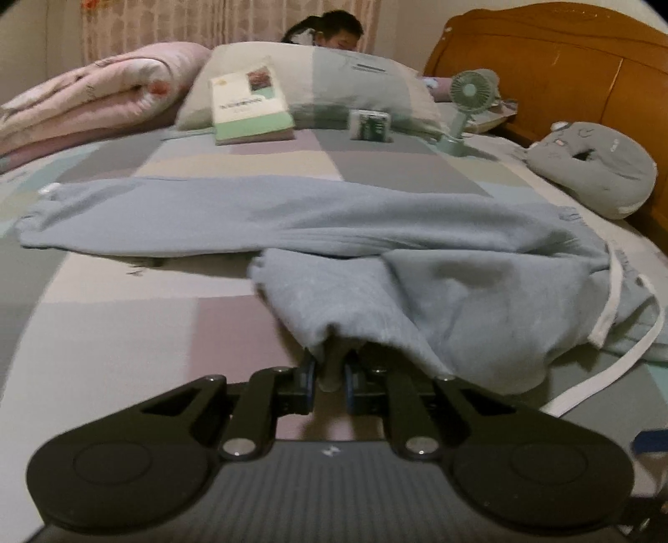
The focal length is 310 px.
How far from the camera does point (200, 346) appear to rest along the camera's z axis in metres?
0.198

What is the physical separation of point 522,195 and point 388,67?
51.8cm

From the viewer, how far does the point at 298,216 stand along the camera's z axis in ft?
0.981

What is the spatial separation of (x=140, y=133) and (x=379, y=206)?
0.818m

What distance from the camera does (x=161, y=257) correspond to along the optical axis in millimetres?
271

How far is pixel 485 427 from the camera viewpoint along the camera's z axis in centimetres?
6.0

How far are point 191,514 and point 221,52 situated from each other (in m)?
0.992

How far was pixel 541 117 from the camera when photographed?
75.8 cm

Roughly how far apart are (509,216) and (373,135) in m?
0.453

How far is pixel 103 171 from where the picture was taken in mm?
467

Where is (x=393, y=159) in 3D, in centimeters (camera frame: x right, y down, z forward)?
(11.5, -22.2, 52.6)

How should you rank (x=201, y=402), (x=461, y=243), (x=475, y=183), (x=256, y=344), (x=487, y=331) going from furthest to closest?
(x=475, y=183), (x=461, y=243), (x=256, y=344), (x=487, y=331), (x=201, y=402)

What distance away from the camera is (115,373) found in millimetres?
170

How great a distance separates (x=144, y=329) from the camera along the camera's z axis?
0.203m

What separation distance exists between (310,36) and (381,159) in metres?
1.002

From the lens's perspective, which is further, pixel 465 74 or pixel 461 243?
pixel 465 74

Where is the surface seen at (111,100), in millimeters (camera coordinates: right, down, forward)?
(-648, -538, 629)

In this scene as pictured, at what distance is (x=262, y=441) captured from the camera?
2.38 inches

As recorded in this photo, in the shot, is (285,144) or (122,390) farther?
(285,144)

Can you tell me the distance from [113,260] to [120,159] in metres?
0.414

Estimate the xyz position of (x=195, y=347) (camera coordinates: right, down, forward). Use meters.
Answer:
(-0.093, 0.045, 0.197)

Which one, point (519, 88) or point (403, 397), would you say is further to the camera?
point (519, 88)

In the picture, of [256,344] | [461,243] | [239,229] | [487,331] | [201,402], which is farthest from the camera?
[239,229]
